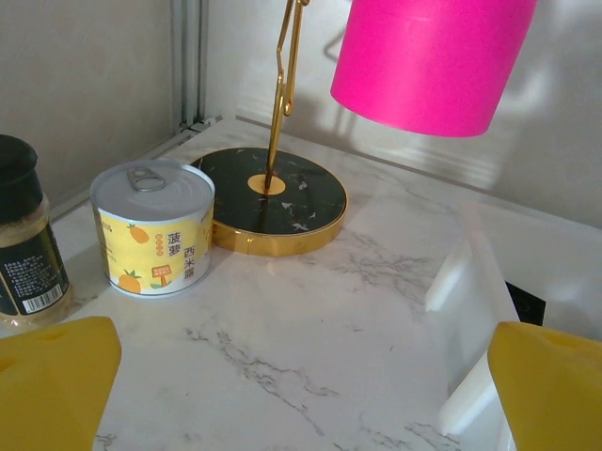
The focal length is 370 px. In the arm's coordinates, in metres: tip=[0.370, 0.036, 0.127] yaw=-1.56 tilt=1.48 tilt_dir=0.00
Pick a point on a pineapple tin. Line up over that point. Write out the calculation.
Pineapple tin: pixel (153, 225)
Where the gripper would land: below the image
Error right in the image ≈ -0.079 m
Error up in the image ≈ 0.110 m
Image right, in the arm's axes = (cos(yaw), sin(yaw)) = (cos(-1.56), sin(-1.56)) = (0.011, -1.000)
Image up, in the arm's axes = (-sin(yaw), cos(yaw)) = (1.000, 0.011)
Move = error right × image right + error up × image up = -0.079 × (0.011, -1.000) + 0.110 × (1.000, 0.011) = (0.109, 0.080) m
Target = tip + move = (0.370, 0.036) + (0.109, 0.080) = (0.479, 0.116) m
Distance to move = √(0.109² + 0.080²) = 0.135 m
Lined up already (within 0.02 m)? 0.135 ≥ 0.02, so no
